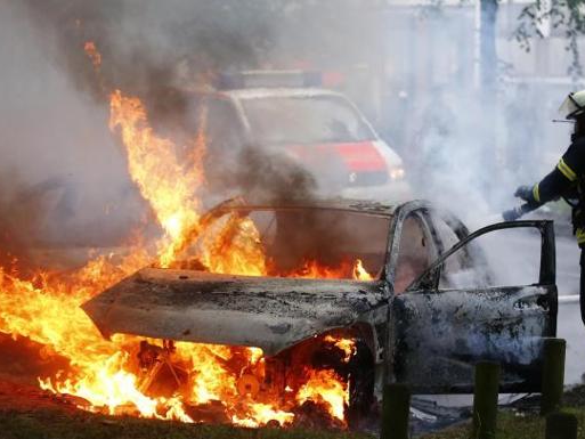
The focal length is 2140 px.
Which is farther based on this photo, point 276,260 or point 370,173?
point 370,173

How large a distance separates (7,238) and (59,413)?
7.04 metres

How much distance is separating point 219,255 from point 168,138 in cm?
513

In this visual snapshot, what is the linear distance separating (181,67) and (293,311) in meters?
12.6

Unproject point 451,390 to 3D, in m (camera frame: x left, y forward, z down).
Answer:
(-0.94, 12.67, 1.01)

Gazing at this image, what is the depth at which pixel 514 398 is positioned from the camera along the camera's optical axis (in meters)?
15.0

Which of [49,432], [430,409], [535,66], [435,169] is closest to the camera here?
[49,432]

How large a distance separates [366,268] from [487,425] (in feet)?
12.1

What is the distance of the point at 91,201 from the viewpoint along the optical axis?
19.1 m

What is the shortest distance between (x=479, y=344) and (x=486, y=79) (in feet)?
70.4

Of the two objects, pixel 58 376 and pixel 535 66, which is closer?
pixel 58 376

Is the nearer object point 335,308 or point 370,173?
point 335,308

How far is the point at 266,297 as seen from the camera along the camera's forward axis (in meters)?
12.3

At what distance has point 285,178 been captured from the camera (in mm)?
16642

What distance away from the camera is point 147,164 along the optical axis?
17.7 metres

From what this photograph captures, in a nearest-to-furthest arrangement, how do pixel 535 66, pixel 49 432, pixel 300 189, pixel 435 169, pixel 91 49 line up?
pixel 49 432
pixel 300 189
pixel 91 49
pixel 435 169
pixel 535 66

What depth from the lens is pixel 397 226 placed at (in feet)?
44.2

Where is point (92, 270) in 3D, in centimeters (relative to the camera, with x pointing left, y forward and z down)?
(150, 1617, 39)

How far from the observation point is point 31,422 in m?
11.7

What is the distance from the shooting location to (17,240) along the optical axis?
18977 mm

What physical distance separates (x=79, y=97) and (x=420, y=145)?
7.06 metres

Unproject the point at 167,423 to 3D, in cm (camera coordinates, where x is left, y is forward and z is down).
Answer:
(68, 1165, 111)

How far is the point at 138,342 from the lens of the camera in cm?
1287
